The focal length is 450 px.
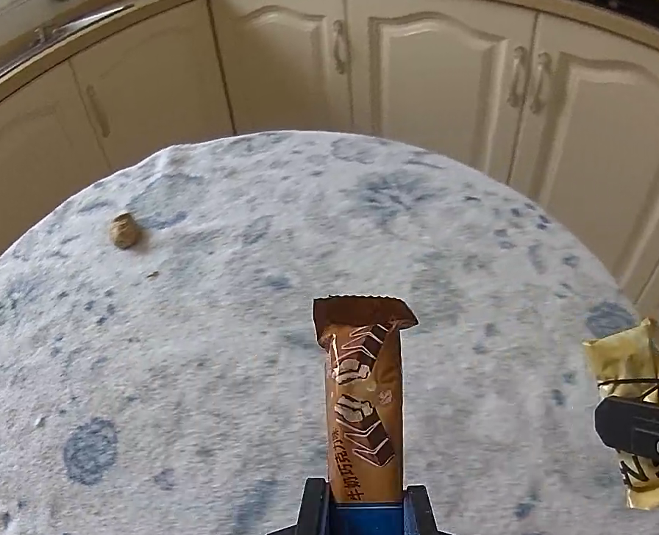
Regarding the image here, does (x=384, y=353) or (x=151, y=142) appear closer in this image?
(x=384, y=353)

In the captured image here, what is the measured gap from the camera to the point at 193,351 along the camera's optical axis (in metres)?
0.26

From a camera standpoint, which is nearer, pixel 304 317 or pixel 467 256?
pixel 304 317

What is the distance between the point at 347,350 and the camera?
12.5cm

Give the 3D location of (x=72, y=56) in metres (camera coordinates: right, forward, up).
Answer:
(-0.557, 0.826, 0.502)

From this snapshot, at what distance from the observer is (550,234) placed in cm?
33.3

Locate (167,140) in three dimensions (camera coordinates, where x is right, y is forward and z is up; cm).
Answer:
(-43.1, 115.8, 35.9)

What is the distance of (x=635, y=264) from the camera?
95.9 centimetres

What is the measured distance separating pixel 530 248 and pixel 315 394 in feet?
0.66

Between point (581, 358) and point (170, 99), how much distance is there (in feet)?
3.81

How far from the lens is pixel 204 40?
3.710 ft

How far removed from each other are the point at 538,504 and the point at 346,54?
1.07 metres

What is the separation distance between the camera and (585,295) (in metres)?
0.29

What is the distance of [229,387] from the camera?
236mm

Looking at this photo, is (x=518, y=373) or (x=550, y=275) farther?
(x=550, y=275)

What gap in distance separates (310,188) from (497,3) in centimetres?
70.1

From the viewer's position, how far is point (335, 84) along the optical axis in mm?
1118

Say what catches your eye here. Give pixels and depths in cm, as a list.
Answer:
- round table [141,442]: 21.5 cm
- small brown crumpled scrap [124,230]: 33.5 cm
- brown chocolate bar wrapper [363,405]: 11.6 cm
